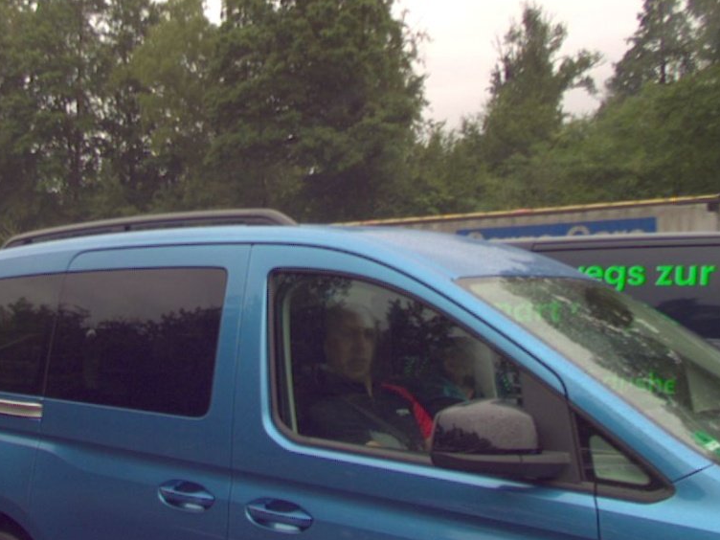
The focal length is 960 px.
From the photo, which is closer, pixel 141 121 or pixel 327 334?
pixel 327 334

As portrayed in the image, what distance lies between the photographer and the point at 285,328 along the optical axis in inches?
130

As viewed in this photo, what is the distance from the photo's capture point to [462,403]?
12.8 ft

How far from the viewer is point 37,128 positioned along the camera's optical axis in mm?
65870

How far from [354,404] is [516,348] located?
1133 mm

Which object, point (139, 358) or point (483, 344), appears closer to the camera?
point (483, 344)

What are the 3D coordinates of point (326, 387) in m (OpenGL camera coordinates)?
(-0.13, -0.41, -3.47)

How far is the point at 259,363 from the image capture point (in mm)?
3338

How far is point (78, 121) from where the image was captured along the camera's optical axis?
68.0 meters

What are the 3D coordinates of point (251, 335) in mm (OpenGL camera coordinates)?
(-374, -221, -3304)

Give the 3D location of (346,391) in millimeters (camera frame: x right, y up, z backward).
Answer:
(-57, -452, -3703)

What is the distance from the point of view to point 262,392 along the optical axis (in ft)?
10.8

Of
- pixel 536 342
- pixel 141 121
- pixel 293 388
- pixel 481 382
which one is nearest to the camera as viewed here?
pixel 481 382

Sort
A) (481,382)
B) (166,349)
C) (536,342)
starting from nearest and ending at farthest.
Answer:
(481,382) < (536,342) < (166,349)

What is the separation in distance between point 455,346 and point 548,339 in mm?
253

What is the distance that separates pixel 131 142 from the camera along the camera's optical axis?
6592 cm

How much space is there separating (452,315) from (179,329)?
35.9 inches

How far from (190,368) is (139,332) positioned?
8.9 inches

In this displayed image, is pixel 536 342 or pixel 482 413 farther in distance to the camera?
pixel 482 413

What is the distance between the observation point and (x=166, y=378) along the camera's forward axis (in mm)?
3033

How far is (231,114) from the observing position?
52247mm

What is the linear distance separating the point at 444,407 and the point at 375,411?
1.22ft

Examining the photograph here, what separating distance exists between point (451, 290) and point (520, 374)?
283 mm
